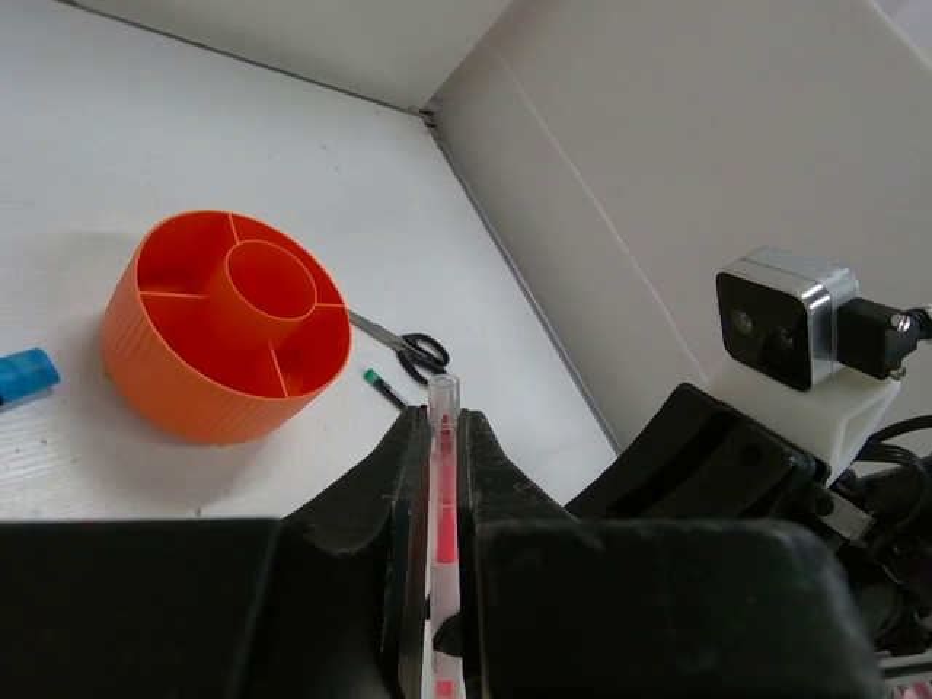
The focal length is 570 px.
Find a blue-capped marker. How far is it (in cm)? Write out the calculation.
Location: (26, 372)
Edges: (18, 352), (31, 394)
Size in pixels = √((31 − 18)² + (394 − 352)²) = 44 px
Real size ≈ 2.6 cm
Distance = focal length × real size ÷ size in pixels = 570 × 2.6 ÷ 44 = 33.7 cm
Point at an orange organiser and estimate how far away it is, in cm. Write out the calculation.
Location: (227, 321)
Edges: (124, 275), (324, 389)
Size in pixels = √((324 − 124)² + (389 − 275)²) = 230 px
Real size ≈ 13.6 cm
Distance = focal length × real size ÷ size in pixels = 570 × 13.6 ÷ 230 = 33.7 cm
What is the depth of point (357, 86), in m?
0.828
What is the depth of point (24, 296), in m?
0.366
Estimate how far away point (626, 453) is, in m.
0.203
